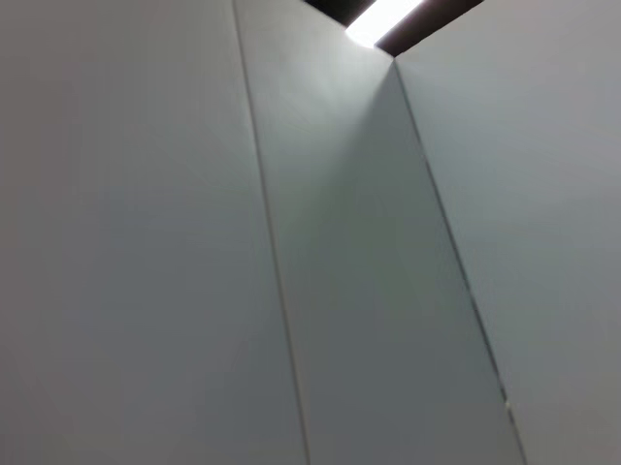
Q: Quick one: how much further out is pixel (591,255) than pixel (193,315)?
A: ~11.8 inches.
Q: From this vantage point, how far off is pixel (568,296)?
A: ~33.3 inches.
Q: how far apart pixel (287,421) and pixel (568,296)
A: ~19.3 inches.
Q: What's the depth to pixel (287,421)?
A: ~22.1 inches.
